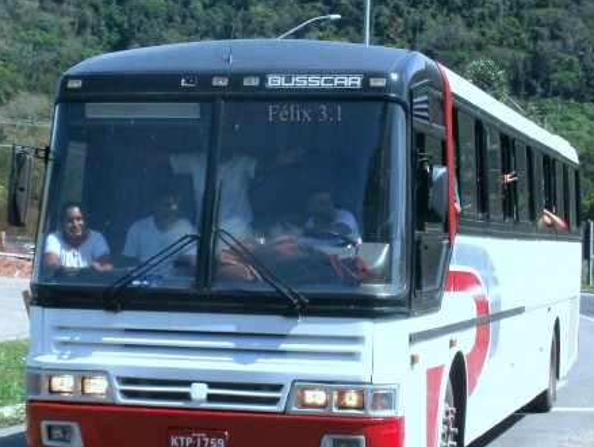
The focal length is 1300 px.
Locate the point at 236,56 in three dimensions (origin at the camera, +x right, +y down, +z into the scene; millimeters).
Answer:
(-404, -1108, 8670)

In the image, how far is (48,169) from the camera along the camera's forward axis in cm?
871

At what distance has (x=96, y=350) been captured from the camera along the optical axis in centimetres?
820

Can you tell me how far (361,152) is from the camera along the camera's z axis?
819 centimetres

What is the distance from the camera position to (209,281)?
26.4 ft

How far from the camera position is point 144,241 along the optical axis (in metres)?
8.24

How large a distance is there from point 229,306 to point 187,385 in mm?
550

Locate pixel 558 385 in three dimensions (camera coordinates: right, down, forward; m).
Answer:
(3.69, 2.29, 18.37)

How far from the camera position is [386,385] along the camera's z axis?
7865mm

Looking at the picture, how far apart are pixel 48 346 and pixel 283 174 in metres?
1.86

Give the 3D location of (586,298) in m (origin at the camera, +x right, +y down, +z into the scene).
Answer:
(11.95, 3.10, 53.69)

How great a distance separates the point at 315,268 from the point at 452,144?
6.86 feet

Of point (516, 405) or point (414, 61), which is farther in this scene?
point (516, 405)

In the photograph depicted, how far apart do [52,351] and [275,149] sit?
6.30 feet

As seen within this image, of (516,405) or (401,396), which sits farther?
(516,405)

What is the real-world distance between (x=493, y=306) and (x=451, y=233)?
2179mm

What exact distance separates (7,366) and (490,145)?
9894 mm

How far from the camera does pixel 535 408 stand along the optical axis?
15.2 m

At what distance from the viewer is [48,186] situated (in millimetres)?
8619

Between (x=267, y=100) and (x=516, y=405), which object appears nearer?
(x=267, y=100)

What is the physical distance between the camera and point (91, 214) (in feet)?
27.6
